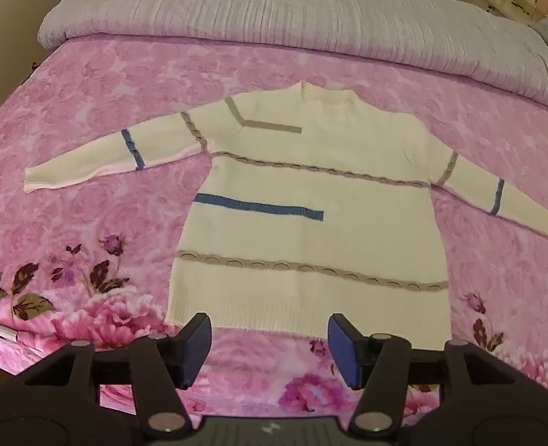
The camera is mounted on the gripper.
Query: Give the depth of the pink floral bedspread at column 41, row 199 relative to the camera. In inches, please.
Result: 22.9
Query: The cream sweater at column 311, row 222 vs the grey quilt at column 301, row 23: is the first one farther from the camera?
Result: Nope
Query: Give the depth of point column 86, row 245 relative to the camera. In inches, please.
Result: 21.0
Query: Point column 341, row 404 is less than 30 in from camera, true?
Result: Yep
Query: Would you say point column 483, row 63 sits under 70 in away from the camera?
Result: Yep
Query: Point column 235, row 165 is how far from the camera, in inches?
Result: 26.0
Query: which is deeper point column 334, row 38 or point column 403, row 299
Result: point column 334, row 38
